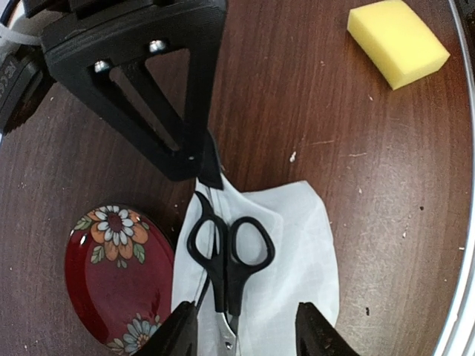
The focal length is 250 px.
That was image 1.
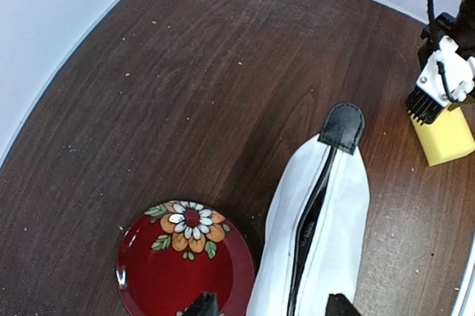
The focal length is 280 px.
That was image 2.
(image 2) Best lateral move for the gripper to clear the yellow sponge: left.
